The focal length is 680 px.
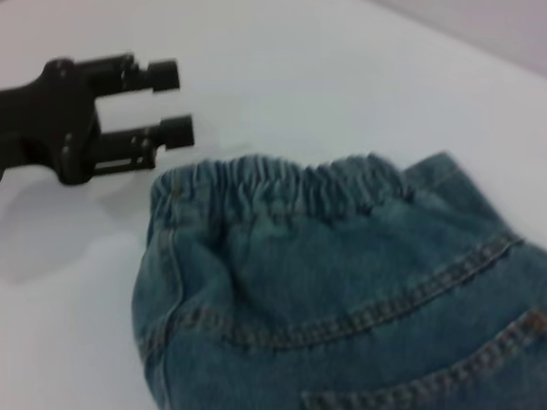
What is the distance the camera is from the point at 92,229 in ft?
1.412

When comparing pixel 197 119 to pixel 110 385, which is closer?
pixel 110 385

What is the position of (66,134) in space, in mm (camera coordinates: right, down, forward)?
(-110, -37, 364)

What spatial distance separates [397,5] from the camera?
54.8cm

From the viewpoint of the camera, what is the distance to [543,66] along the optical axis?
1.498ft

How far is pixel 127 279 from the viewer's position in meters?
0.392

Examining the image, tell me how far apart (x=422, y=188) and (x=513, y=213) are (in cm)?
5.1

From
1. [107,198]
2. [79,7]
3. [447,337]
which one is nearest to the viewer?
[447,337]

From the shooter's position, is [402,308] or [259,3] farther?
[259,3]

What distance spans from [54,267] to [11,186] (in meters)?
0.100

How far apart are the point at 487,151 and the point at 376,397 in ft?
0.595

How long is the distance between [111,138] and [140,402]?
0.142 m

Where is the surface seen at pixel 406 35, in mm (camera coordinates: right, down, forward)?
(101, -129, 519)

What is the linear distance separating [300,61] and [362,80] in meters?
0.059

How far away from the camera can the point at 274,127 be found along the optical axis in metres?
0.469

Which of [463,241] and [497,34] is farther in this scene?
[497,34]

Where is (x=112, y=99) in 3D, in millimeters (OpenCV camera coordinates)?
(-127, -84, 540)

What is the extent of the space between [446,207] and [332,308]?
0.091 metres

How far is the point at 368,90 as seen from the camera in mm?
477

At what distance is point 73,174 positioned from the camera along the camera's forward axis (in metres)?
0.362

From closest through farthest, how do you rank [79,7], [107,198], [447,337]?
[447,337] < [107,198] < [79,7]

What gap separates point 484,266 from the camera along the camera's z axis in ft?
1.101

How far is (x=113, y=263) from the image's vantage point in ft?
1.324
